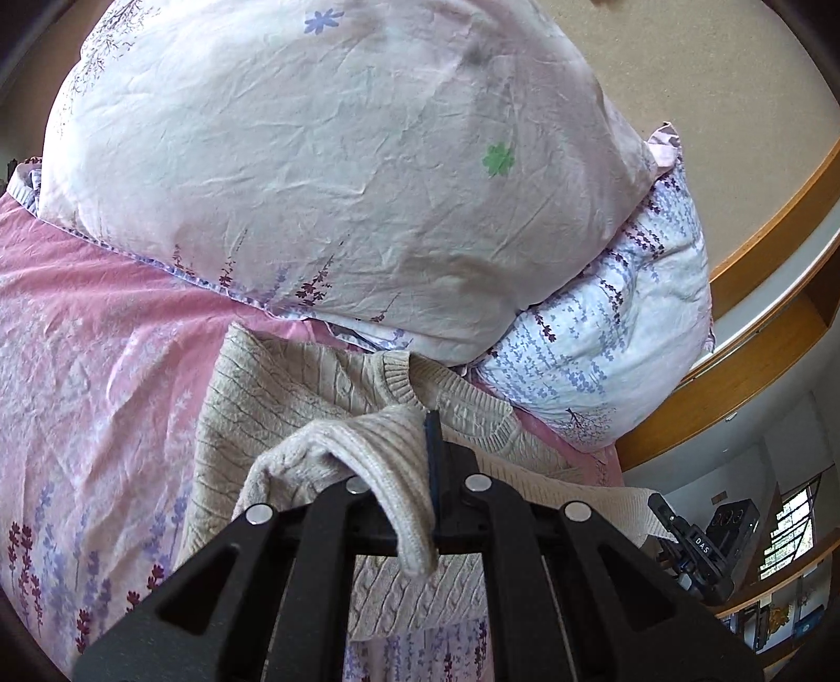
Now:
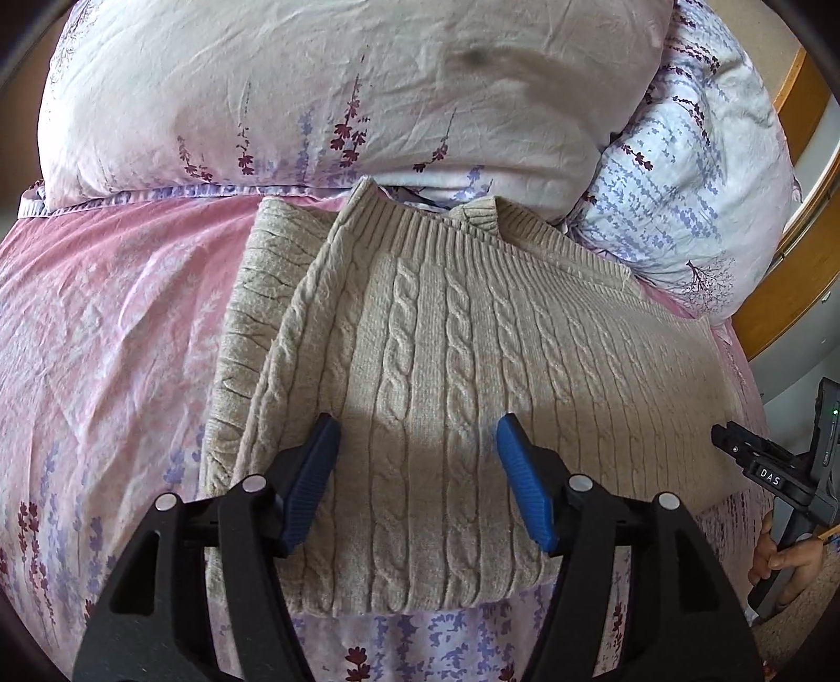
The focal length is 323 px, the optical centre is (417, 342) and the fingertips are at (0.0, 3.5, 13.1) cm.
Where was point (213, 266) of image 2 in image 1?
[186, 364]
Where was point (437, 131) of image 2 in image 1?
[380, 306]
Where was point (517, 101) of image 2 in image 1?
[451, 292]
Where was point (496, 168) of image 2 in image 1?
[418, 332]
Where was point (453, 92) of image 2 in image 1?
[402, 282]
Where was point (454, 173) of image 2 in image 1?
[384, 328]
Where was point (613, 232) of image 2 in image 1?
[505, 380]
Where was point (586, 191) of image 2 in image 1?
[491, 347]
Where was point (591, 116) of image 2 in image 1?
[515, 297]
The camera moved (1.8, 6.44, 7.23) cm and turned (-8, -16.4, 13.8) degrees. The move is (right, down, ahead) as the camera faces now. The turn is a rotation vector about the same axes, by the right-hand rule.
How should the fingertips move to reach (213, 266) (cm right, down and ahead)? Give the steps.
Same point in image 1: (186, 364)
Lens distortion: too large to triangulate
Depth ≈ 15.9 cm
Right of the camera ≈ -12.0 cm
Down from the camera ≈ -4.5 cm
From the fingertips = (right, down, depth) - fingertips = (-12.0, -4.5, 15.9) - (0.0, 3.5, 13.1) = (-12.0, -8.0, 2.8) cm
Would closing now pinch that exact spot? no
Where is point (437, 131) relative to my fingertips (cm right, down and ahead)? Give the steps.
Same point in image 1: (380, 306)
Lens distortion: too large to triangulate
Depth ≈ 16.3 cm
Right of the camera ≈ 1.2 cm
Down from the camera ≈ -12.6 cm
From the fingertips = (right, down, depth) - fingertips = (1.2, -12.6, 16.3) - (0.0, 3.5, 13.1) = (1.2, -16.1, 3.2) cm
Would closing now pinch that exact spot? no
